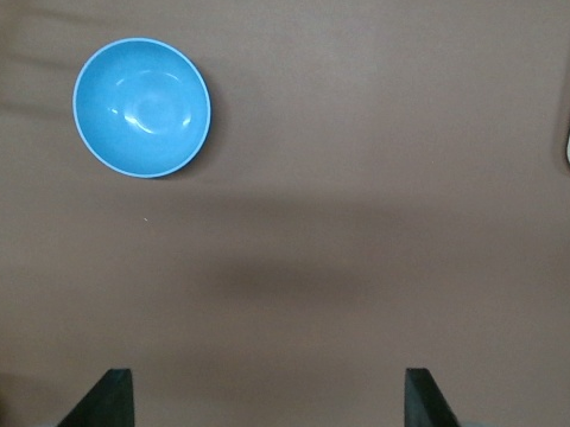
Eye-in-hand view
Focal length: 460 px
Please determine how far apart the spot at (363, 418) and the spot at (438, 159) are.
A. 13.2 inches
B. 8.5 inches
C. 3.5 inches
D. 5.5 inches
A
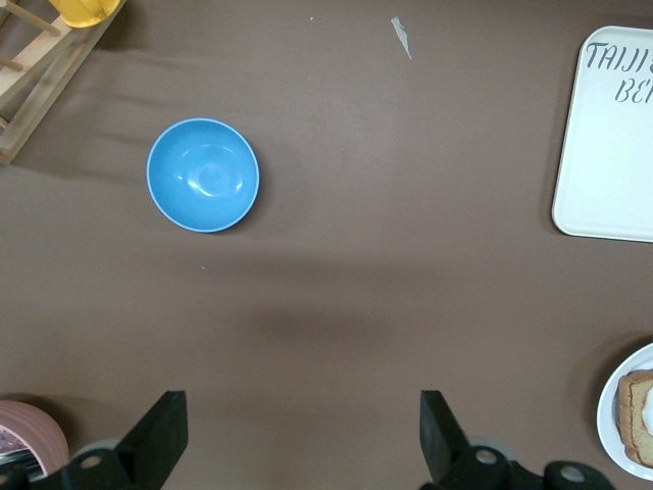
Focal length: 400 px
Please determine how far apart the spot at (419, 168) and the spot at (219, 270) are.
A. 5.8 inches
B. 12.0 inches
B
